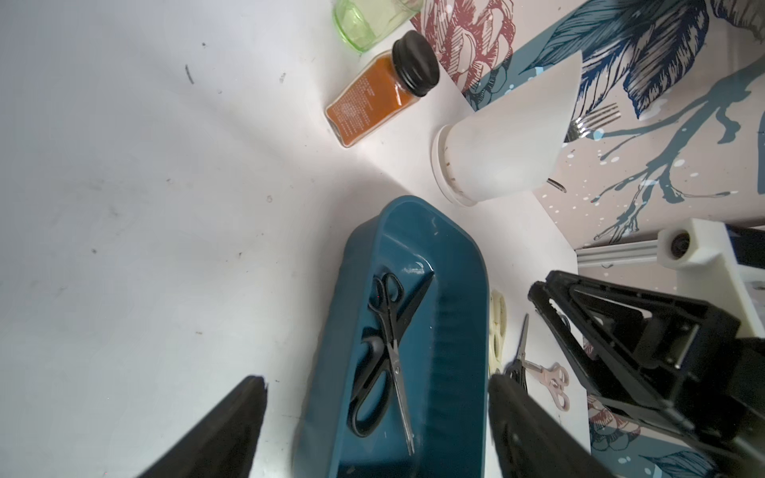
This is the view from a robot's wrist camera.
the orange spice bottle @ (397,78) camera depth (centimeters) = 21.0
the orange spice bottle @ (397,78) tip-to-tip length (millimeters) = 110
